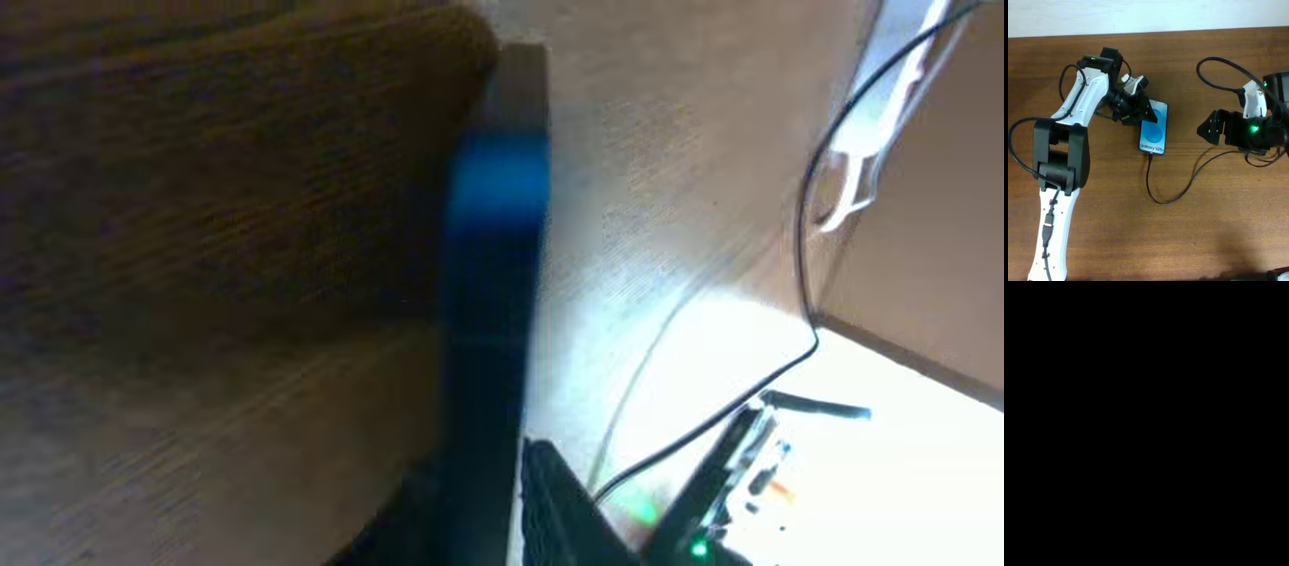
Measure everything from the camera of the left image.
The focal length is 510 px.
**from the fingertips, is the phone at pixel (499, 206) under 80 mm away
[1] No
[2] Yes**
2

